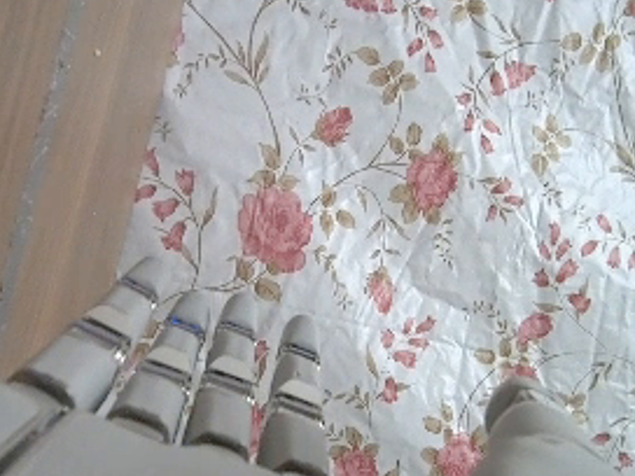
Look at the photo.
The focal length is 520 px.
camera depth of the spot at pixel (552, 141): 63.5 cm
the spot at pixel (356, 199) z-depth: 57.3 cm
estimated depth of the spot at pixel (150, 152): 51.8 cm
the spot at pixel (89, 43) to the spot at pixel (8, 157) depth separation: 7.5 cm
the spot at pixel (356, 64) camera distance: 58.8 cm
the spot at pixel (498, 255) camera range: 59.9 cm
